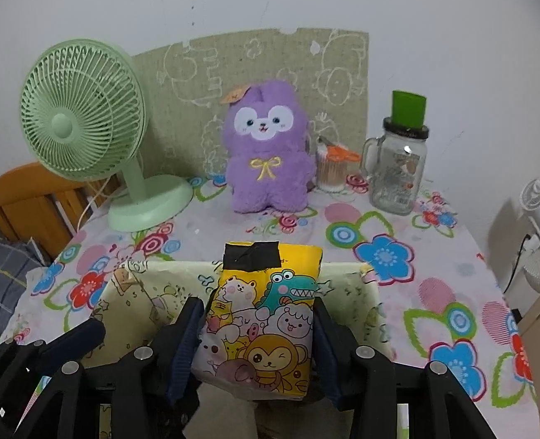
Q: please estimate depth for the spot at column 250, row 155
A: 36 cm
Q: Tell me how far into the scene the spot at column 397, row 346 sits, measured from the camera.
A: 20 cm
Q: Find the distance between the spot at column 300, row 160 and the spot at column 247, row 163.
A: 8 cm
